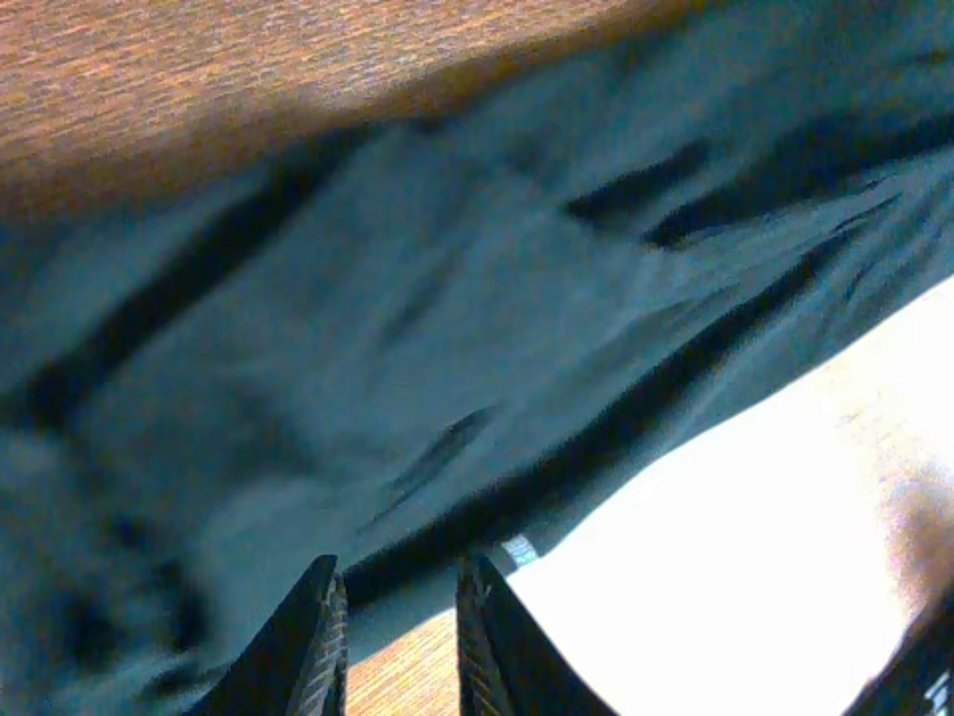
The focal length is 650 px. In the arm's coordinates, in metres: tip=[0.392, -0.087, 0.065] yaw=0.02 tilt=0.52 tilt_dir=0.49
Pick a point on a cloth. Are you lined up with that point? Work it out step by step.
Cloth: pixel (358, 358)
Going straight down, the gripper lands at: (265, 431)
Gap right in the image ≈ 0.026 m
Gap up in the image ≈ 0.015 m
Image right, in the arm's axes = (cos(yaw), sin(yaw)) = (cos(0.02), sin(0.02)) = (1.000, 0.020)
Image up, in the arm's axes = (-sin(yaw), cos(yaw)) = (-0.020, 1.000)
Move = gap right * image right + gap up * image up = 0.026 * (1.000, 0.020) + 0.015 * (-0.020, 1.000) = (0.026, 0.016) m
New position = tip + move = (0.392, -0.087) + (0.026, 0.016) = (0.418, -0.071) m
Length of the move = sqrt(0.026^2 + 0.016^2) = 0.031 m
Lined up (within 0.02 m)? 0.031 >= 0.02, so no
